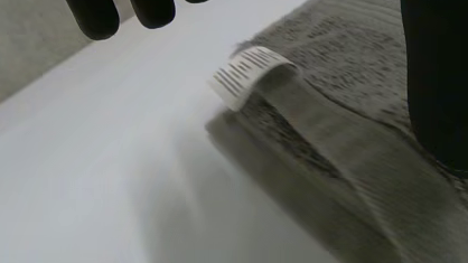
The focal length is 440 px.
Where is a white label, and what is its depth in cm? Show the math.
Position in the image: (249, 72)
Edge pixels: (219, 96), (271, 50)
Span in pixels = √((271 - 219)² + (96 - 50)²) = 69 px
Actual span ≈ 3.7 cm
Depth = focal length · actual span / span in pixels = 440 · 3.7 / 69 = 23.6 cm
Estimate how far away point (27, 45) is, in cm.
58.1
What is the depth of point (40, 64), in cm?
59.3
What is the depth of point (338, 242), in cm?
14.9
